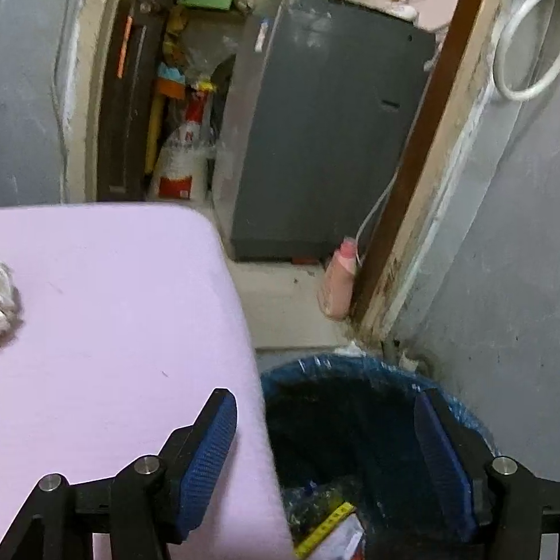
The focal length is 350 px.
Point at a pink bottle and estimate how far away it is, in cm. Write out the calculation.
Pixel: (338, 285)
Edge pixels: (330, 319), (347, 238)
Apparent size = sqrt((347 - 330)^2 + (319 - 238)^2) = 83 px
Real size ≈ 23.6 cm
Distance = focal length * real size / apparent size = 350 * 23.6 / 83 = 99.5 cm
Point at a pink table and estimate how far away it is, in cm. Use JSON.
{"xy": [104, 332], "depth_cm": 15.9}
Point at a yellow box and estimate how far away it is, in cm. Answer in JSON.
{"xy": [321, 527], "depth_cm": 38.3}
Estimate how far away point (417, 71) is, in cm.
85.5
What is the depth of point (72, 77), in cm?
35.3
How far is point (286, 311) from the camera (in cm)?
98.5
